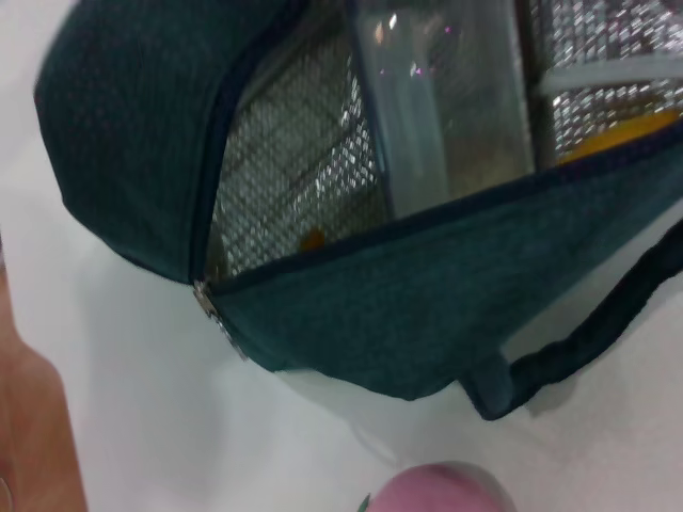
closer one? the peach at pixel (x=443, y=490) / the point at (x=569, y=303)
The peach at pixel (x=443, y=490).

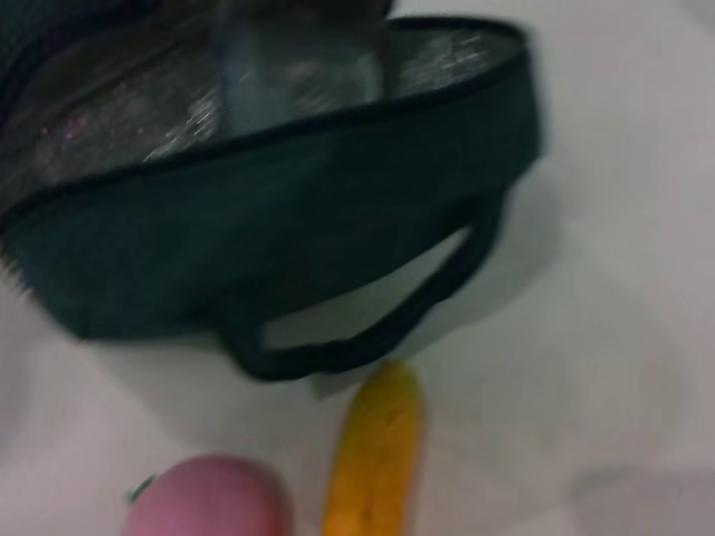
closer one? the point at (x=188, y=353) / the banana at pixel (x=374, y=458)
The banana at pixel (x=374, y=458).

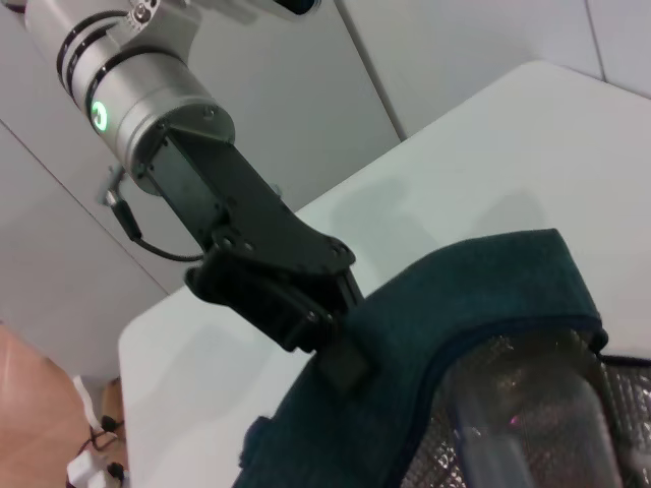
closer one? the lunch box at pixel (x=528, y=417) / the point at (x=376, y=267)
The lunch box at pixel (x=528, y=417).

